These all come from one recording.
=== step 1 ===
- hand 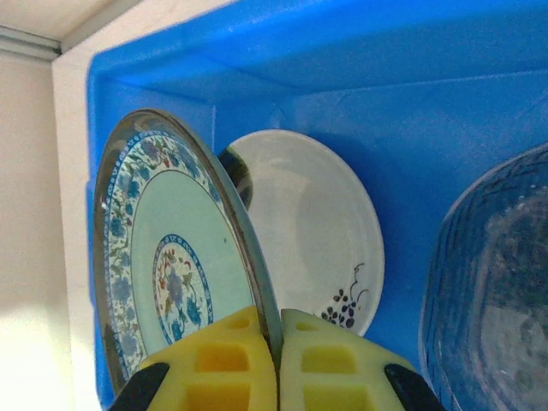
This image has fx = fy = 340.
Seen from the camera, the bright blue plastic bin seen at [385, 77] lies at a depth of 6.3 in.
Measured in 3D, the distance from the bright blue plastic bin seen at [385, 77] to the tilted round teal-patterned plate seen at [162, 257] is 5.3 in.
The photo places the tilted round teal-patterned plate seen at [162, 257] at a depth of 6.1 in.
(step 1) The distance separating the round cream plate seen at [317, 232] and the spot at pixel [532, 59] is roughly 5.1 in.
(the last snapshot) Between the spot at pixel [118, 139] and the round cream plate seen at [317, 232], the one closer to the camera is the spot at pixel [118, 139].
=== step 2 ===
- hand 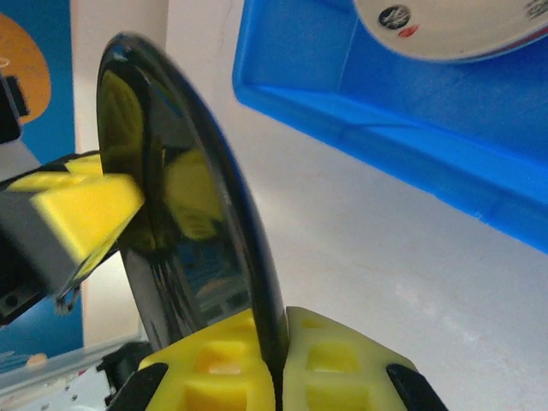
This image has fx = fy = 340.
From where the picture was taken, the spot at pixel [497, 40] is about 6.1 in away.
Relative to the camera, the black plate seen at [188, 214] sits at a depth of 5.6 in.
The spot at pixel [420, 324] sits 9.5 in from the camera.
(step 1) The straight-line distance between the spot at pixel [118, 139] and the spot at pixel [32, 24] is 19.3 in.
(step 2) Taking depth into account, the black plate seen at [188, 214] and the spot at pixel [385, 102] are 6.8 in apart.
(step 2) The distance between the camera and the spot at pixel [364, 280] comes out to 11.0 in.
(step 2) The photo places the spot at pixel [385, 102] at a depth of 9.5 in.
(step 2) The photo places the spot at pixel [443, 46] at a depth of 7.0 in.
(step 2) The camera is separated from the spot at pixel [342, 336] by 2.9 in.
